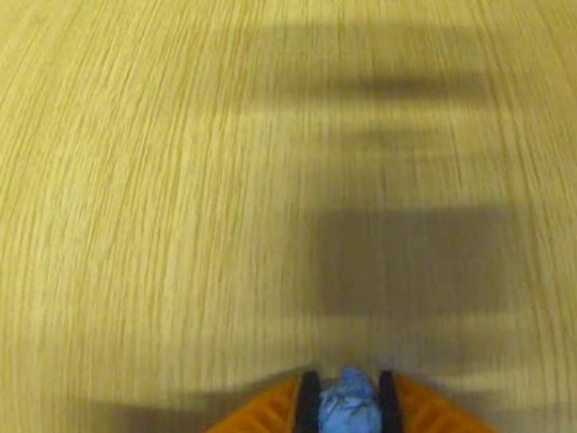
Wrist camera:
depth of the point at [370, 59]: 22 cm.
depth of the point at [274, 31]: 23 cm.
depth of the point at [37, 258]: 19 cm.
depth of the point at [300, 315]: 17 cm.
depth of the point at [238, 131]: 20 cm.
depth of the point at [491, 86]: 20 cm.
